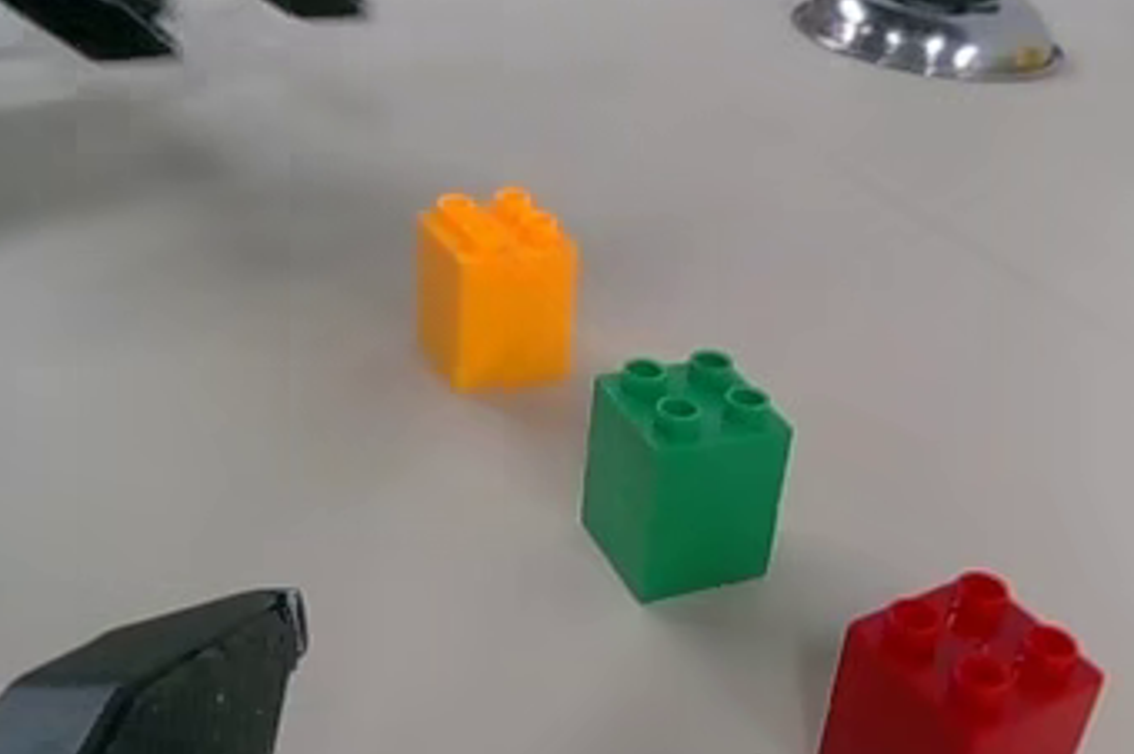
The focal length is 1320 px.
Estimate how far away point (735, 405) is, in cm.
27.3
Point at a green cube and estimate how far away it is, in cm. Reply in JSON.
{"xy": [692, 445], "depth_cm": 26.8}
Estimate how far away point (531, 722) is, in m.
0.253
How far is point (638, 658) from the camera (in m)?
0.272
